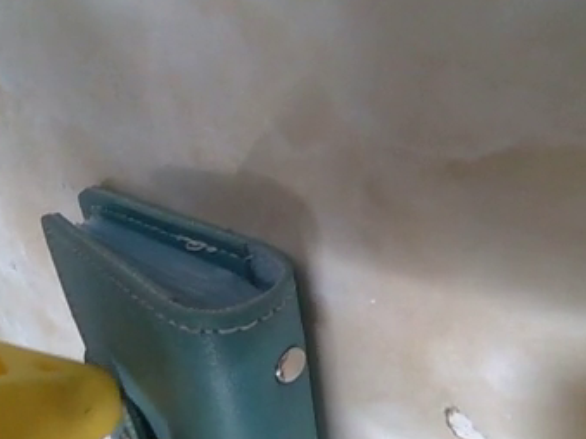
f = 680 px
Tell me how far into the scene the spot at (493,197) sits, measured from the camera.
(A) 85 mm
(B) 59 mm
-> A
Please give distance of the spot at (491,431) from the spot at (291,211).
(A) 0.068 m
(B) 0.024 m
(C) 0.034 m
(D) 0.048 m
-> D
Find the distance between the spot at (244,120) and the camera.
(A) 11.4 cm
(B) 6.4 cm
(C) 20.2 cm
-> A
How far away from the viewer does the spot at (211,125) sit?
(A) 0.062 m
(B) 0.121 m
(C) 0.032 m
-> B
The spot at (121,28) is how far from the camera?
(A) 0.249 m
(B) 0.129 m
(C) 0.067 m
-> B
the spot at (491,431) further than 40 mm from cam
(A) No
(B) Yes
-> B
